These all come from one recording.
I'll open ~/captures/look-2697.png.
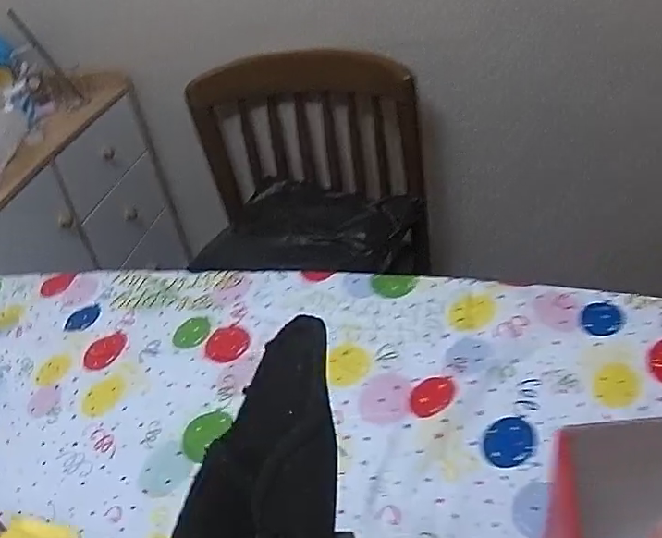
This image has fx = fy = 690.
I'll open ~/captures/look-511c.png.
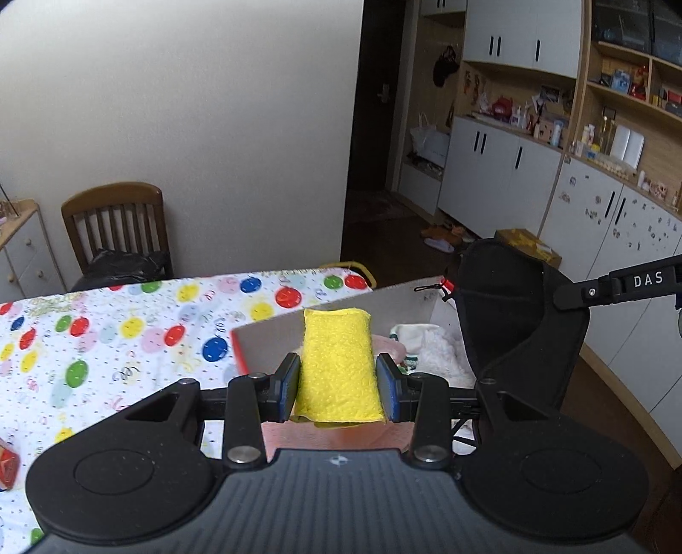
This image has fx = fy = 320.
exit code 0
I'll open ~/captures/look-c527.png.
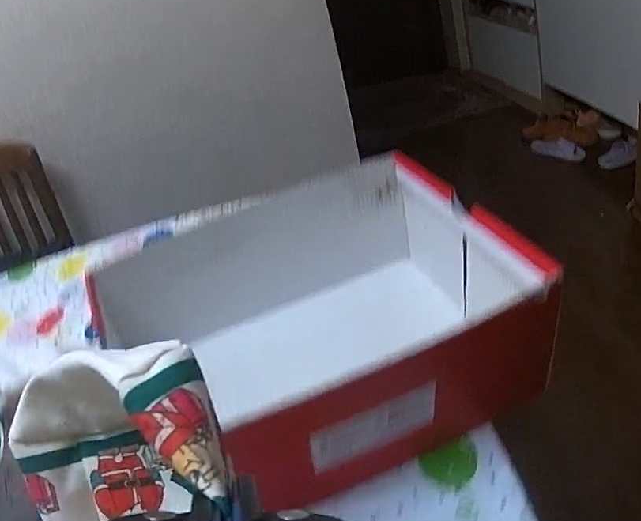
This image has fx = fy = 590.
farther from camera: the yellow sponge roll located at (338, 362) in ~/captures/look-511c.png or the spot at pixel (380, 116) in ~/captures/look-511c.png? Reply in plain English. Of the yellow sponge roll located at (338, 362) in ~/captures/look-511c.png and the spot at pixel (380, 116) in ~/captures/look-511c.png, the more remote from the camera is the spot at pixel (380, 116) in ~/captures/look-511c.png.
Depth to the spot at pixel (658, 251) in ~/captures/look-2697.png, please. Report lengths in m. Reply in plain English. The spot at pixel (658, 251) in ~/captures/look-2697.png lies at roughly 1.25 meters from the camera.
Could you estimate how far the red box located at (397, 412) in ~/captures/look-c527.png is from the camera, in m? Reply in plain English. The red box located at (397, 412) in ~/captures/look-c527.png is at a depth of 0.33 meters.
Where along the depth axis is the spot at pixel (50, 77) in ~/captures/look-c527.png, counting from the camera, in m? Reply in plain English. The range from the camera to the spot at pixel (50, 77) in ~/captures/look-c527.png is 1.16 meters.
